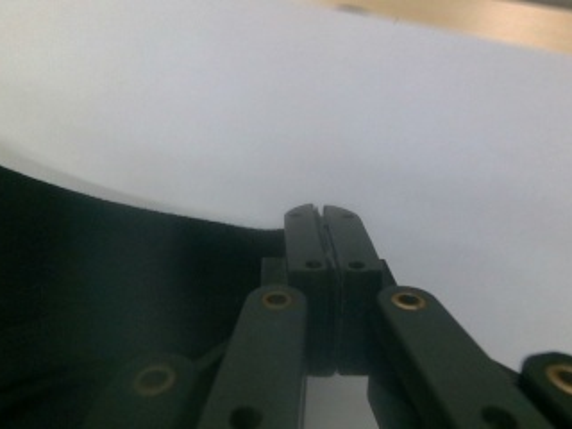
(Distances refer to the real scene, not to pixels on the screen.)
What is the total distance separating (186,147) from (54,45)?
0.564 ft

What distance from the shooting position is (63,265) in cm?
17.6

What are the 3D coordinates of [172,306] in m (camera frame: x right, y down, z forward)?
(-0.048, 0.039, 0.163)

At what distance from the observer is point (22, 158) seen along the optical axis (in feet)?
0.741

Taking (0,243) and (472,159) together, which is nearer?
(0,243)

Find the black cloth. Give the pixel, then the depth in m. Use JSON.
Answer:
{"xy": [40, 269], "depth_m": 0.176}

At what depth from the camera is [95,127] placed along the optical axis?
0.239 m

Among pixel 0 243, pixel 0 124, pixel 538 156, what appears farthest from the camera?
pixel 0 124

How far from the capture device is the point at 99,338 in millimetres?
157

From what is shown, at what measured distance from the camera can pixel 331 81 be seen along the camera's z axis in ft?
0.836

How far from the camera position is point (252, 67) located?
10.57 inches

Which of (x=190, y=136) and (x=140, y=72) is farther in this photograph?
(x=140, y=72)

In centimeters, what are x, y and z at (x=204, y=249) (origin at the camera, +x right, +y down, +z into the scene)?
(-3.6, 1.5, 17.1)

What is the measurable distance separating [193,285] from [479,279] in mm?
122

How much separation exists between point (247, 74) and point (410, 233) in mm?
157

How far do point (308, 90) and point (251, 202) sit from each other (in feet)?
0.316

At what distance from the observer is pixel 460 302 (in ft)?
0.528

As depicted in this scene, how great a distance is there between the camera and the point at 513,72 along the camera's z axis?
0.251 meters
